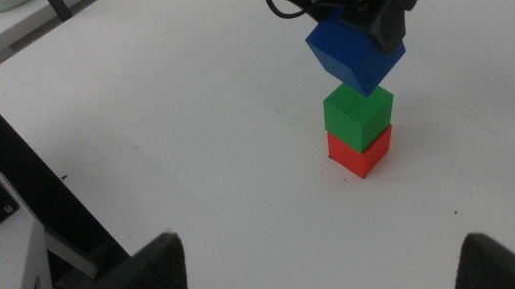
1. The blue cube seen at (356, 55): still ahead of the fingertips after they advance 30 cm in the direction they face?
nope
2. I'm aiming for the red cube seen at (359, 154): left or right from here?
right
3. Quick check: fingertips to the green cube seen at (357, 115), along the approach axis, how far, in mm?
311 mm
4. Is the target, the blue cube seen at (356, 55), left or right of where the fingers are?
right
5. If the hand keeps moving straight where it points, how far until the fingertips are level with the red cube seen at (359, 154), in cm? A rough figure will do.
34 cm
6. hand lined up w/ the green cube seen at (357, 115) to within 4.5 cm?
nope
